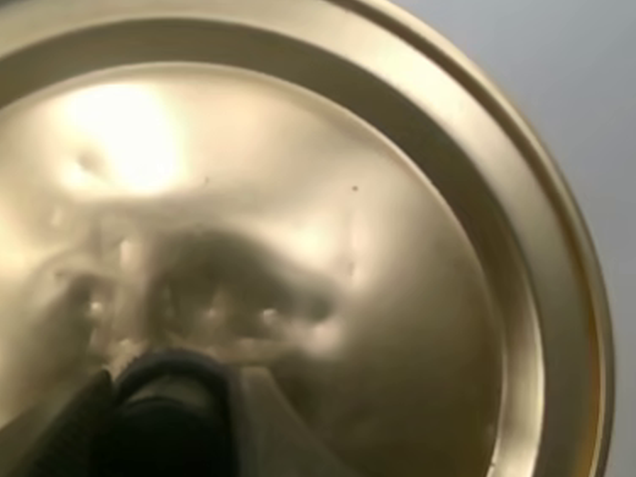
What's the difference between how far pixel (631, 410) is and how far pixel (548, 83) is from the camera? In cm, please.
Looks like 10.2 centimeters.

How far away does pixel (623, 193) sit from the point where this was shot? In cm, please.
It's 43.2 centimeters away.

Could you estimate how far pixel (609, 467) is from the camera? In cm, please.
Looks like 50.9 centimeters.

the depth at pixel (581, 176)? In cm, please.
Roughly 42.0 centimeters.

